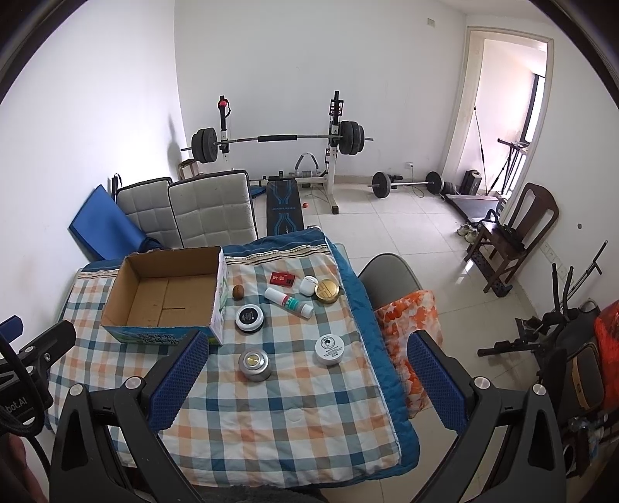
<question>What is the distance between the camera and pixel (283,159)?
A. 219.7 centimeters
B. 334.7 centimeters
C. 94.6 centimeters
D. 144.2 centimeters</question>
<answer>A.</answer>
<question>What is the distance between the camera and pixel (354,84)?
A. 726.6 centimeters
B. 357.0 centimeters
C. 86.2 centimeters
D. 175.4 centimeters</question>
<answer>D.</answer>
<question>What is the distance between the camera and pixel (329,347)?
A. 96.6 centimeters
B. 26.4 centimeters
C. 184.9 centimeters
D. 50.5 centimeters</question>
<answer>D.</answer>
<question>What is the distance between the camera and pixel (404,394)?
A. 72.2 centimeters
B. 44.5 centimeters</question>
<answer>B.</answer>
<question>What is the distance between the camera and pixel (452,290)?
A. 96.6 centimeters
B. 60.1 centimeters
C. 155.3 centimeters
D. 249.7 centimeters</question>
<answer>C.</answer>
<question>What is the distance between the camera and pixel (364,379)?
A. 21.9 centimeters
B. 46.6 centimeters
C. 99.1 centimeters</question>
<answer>B.</answer>
